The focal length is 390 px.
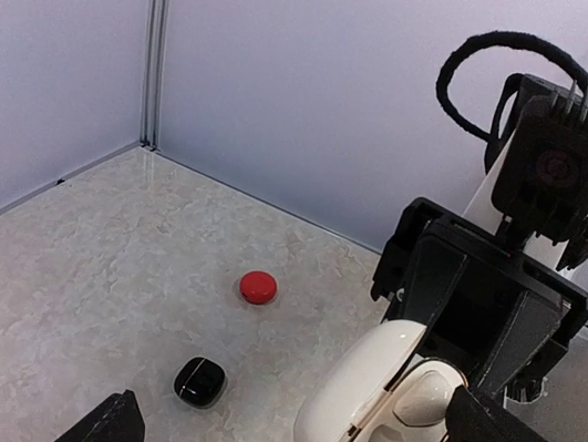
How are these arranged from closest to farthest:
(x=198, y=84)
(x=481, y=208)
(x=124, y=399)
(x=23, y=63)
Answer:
(x=124, y=399)
(x=481, y=208)
(x=23, y=63)
(x=198, y=84)

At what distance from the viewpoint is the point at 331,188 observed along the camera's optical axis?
720 millimetres

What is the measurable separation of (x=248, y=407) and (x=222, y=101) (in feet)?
1.861

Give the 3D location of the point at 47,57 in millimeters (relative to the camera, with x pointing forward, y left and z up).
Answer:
(523, 410, 274)

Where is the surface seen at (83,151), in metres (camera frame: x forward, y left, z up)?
(0.695, 0.418, 0.139)

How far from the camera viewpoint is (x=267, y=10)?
24.13 inches

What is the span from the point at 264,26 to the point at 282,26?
0.121 ft

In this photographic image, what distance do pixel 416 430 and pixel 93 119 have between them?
77.3 cm

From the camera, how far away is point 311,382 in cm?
41.9

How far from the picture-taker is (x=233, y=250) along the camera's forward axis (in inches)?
22.75

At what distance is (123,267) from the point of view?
50.0 cm

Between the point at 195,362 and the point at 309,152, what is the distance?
44.2 cm

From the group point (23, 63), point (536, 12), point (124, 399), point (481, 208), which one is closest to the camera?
point (124, 399)

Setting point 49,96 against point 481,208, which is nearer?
point 481,208

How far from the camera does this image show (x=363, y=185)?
0.687m

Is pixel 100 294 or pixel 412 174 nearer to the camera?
pixel 100 294

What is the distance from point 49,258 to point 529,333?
1.834 ft

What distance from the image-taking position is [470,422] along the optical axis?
0.266ft

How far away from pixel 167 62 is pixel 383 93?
17.90 inches

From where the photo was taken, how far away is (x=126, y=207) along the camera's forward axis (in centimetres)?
61.0

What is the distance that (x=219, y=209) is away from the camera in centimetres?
65.7

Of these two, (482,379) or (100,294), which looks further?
(100,294)

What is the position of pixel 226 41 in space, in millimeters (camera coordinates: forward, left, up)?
(673, 125, 335)
